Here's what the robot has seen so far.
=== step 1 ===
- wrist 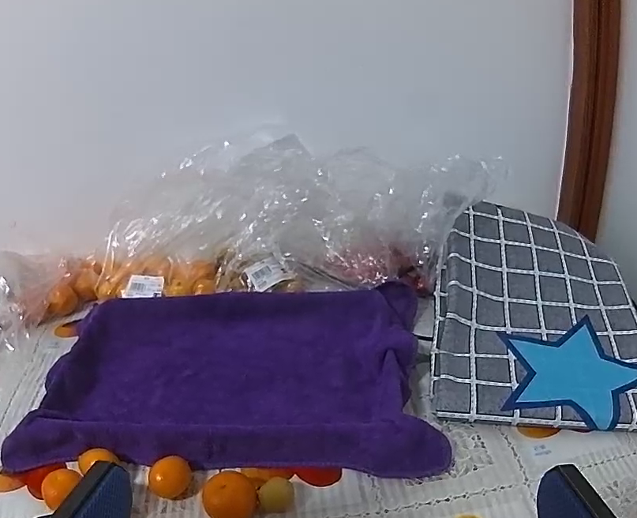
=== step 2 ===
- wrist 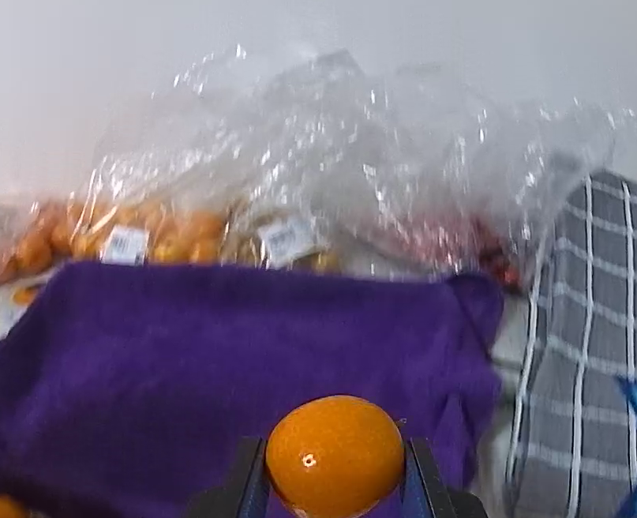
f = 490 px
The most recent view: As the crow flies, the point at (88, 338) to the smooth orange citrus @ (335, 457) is 13 inches.
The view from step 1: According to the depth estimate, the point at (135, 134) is 25 inches from the camera.
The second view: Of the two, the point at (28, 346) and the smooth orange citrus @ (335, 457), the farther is the point at (28, 346).
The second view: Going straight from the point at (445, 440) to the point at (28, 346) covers 12 inches.
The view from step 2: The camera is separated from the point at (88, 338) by 14 inches.
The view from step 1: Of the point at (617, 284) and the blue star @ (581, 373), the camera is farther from the point at (617, 284).
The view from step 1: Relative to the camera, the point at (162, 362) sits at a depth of 19 inches.
